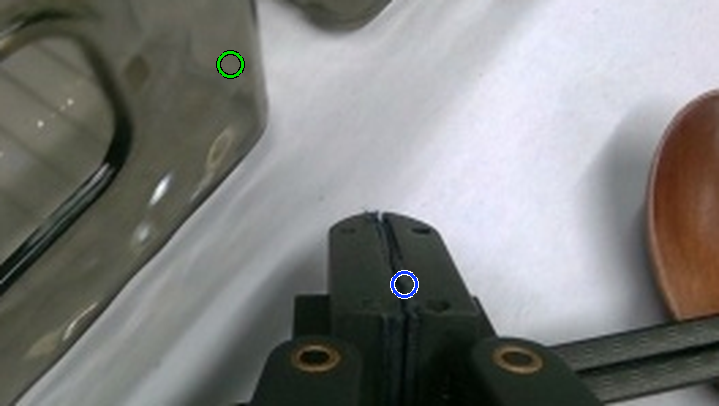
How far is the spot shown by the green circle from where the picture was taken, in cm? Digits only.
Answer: 10.1
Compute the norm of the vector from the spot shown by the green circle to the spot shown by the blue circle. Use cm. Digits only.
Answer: 4.9
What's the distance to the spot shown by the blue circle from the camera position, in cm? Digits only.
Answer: 8.1
